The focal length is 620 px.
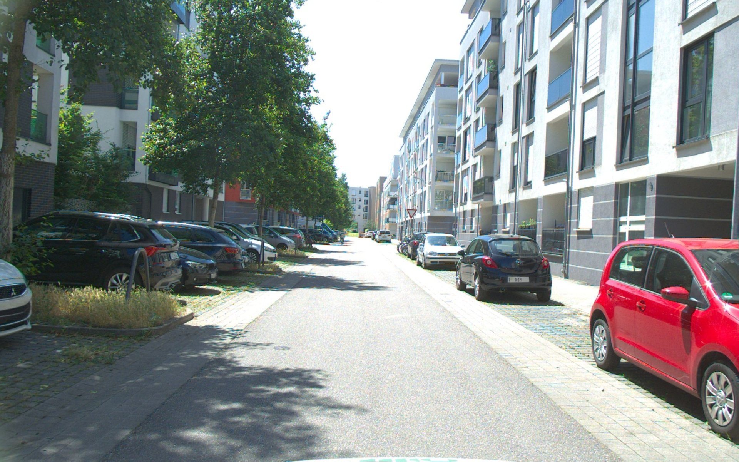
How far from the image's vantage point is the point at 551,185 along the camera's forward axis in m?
24.5

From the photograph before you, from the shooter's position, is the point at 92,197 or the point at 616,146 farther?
the point at 92,197

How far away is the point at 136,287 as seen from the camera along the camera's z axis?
36.2 ft

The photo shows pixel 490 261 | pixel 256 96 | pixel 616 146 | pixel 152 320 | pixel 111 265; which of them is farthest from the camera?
pixel 256 96

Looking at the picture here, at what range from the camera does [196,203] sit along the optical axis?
40.4 m

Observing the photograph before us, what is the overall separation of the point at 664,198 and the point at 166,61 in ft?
40.5

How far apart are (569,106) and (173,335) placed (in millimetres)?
18362

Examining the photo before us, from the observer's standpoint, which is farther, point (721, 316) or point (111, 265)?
point (111, 265)

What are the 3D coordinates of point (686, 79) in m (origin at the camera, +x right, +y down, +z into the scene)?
(7.50, -3.39, 14.99)

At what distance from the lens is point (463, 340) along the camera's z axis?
341 inches

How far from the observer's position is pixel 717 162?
1337 cm

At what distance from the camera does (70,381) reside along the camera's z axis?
19.4ft

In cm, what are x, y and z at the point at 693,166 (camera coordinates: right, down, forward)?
(732, -134, 1429)

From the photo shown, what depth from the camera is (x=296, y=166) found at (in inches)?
1332

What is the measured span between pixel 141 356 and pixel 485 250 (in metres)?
8.62

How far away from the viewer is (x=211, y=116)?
22.0m

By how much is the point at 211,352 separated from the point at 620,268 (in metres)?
4.92

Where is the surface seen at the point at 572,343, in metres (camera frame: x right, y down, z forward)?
(2.74, 1.54, 8.65)

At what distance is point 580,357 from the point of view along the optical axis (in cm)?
768

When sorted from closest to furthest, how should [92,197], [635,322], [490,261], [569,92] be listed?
[635,322] < [490,261] < [569,92] < [92,197]

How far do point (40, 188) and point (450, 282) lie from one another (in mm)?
13757

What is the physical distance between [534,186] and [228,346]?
21.1 metres

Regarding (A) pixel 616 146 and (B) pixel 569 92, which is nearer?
(A) pixel 616 146
